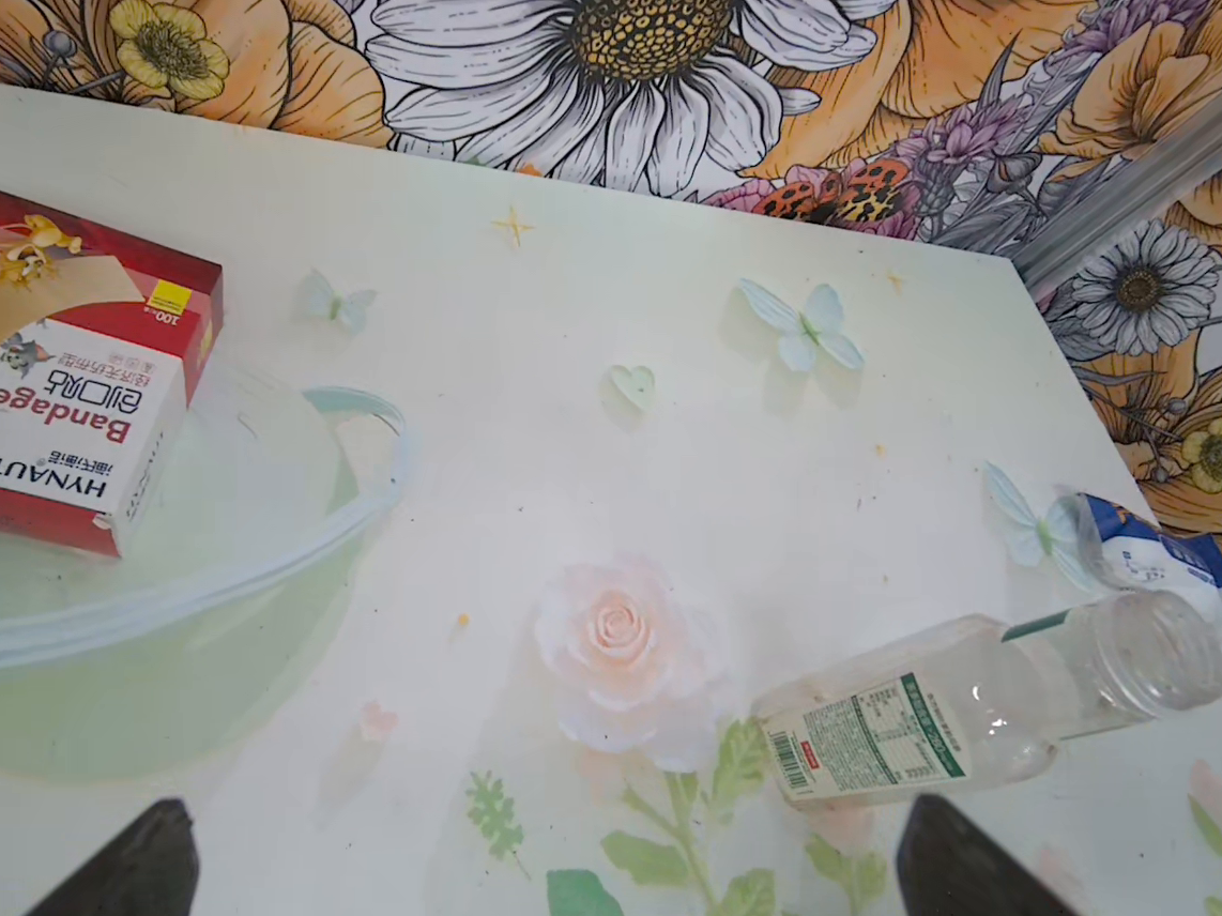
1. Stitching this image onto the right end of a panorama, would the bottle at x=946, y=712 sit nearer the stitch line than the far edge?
No
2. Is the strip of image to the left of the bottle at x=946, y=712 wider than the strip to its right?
Yes
